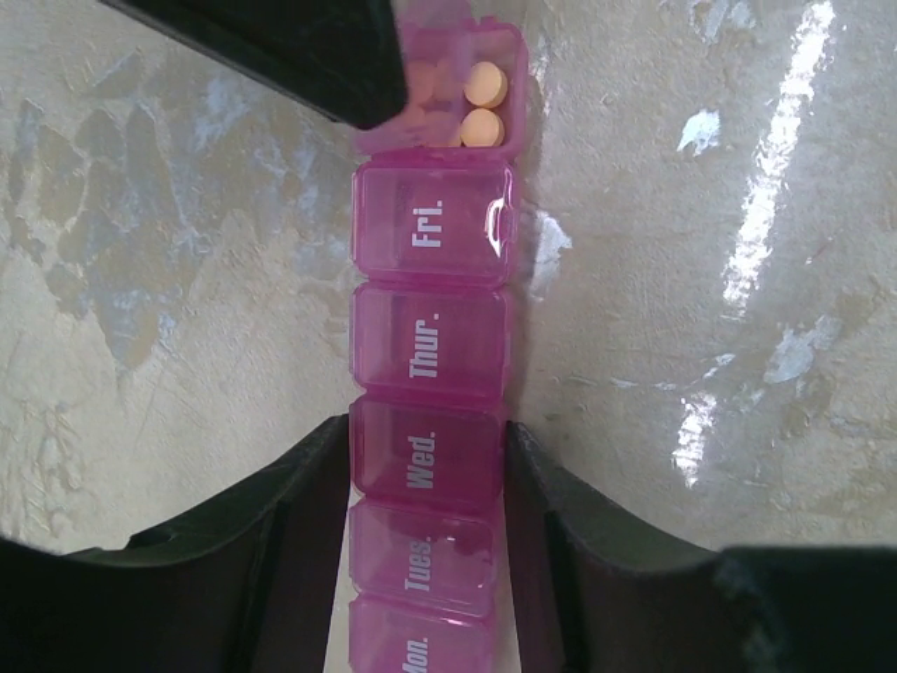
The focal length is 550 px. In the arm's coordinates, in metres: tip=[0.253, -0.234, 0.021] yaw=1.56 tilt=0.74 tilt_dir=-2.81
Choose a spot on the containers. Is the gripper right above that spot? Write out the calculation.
Containers: pixel (428, 328)
Where the gripper would land: (427, 431)
Gap right in the image ≈ 0.005 m
Gap up in the image ≈ 0.030 m
Image right, in the arm's axes = (cos(yaw), sin(yaw)) = (cos(1.56), sin(1.56)) = (0.011, 1.000)
Image up, in the arm's axes = (-sin(yaw), cos(yaw)) = (-1.000, 0.011)
Move = gap right · image right + gap up · image up = 0.005 · (0.011, 1.000) + 0.030 · (-1.000, 0.011) = (-0.030, 0.005) m
New position = tip + move = (0.253, -0.234) + (-0.030, 0.005) = (0.223, -0.229) m
Distance to move = √((-0.030)² + 0.005²) = 0.030 m
Lined up (within 0.02 m)? 0.030 ≥ 0.02, so no
